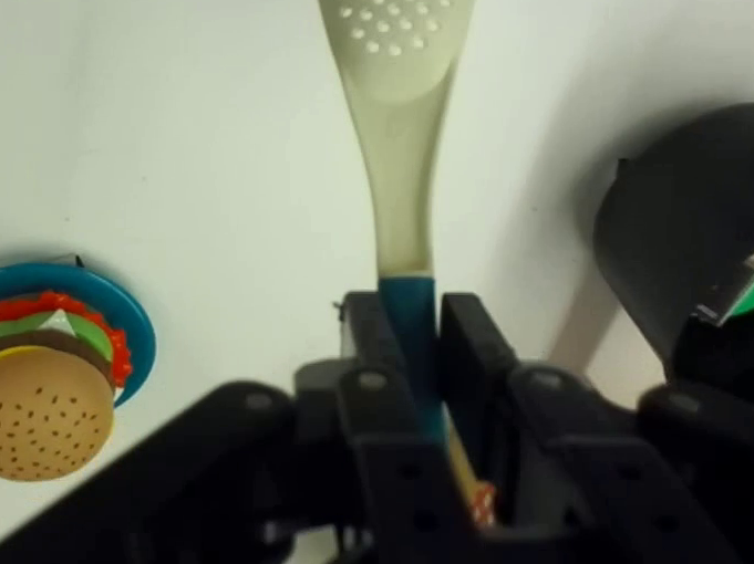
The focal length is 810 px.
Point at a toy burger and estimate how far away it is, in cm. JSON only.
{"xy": [45, 338], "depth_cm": 34.6}
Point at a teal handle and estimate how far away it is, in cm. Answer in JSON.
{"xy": [410, 292], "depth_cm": 16.9}
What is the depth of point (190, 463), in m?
0.106
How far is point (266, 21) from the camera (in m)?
0.324
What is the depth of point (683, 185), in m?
0.340
